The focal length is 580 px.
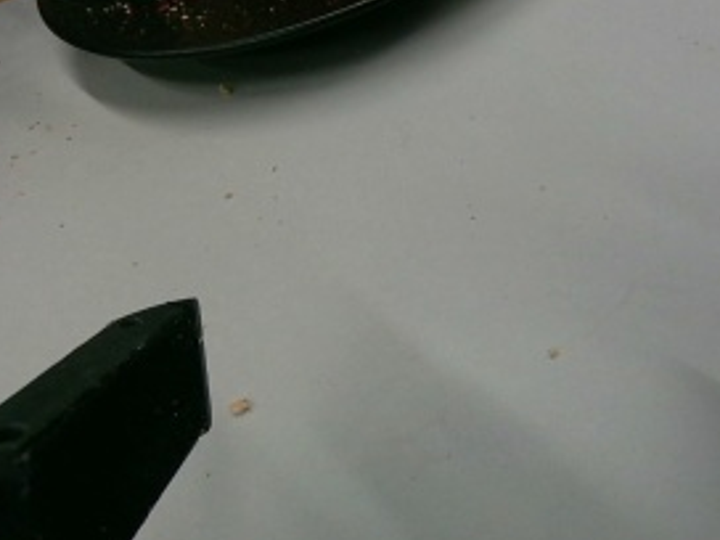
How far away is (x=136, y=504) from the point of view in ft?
0.238

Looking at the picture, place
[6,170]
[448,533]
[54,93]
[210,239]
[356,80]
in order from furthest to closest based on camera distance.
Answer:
[54,93], [6,170], [356,80], [210,239], [448,533]

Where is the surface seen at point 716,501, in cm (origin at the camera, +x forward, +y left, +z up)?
(9.2, -6.1, -4.0)

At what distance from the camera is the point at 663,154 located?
137 millimetres

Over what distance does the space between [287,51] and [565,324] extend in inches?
5.77

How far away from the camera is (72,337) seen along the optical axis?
159 millimetres

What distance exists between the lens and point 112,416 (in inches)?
2.69

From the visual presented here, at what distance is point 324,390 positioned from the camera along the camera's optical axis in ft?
0.418

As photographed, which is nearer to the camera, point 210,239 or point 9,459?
point 9,459

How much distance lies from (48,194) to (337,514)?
5.82 inches

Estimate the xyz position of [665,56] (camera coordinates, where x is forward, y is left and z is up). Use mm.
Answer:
(156, -89, 62)

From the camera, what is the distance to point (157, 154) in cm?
19.6

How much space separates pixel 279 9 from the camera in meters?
0.200

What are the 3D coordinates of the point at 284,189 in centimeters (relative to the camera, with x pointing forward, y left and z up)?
(16.8, 2.1, 2.3)

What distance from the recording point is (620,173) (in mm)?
137

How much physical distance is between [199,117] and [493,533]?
16.0cm

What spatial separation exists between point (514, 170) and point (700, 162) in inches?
1.80

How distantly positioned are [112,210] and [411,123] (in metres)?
0.095

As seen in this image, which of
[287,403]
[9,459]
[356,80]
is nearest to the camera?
[9,459]

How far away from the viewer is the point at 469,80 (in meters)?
0.174

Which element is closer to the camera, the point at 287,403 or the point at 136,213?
the point at 287,403

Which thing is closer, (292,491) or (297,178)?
(292,491)

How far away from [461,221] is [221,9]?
133mm
